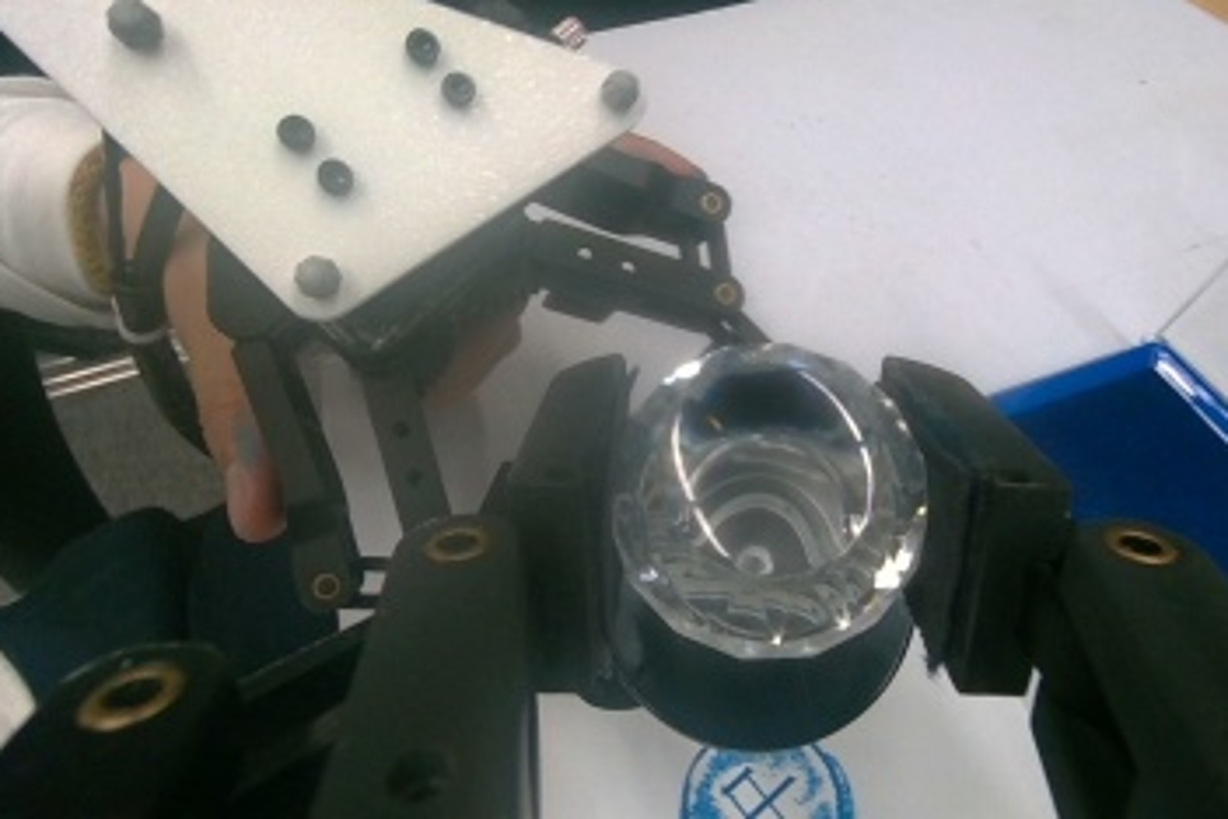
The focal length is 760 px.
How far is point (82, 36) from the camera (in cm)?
9.6
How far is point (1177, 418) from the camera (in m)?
0.240
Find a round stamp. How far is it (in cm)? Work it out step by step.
Pixel: (746, 785)
Opposite edges: (687, 782), (848, 782)
Apparent size = 848 − 687 = 161 px
True size ≈ 4.1 cm
Distance from the camera = focal length × true size / apparent size = 760 × 4.1 / 161 = 19.4 cm
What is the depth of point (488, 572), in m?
0.067
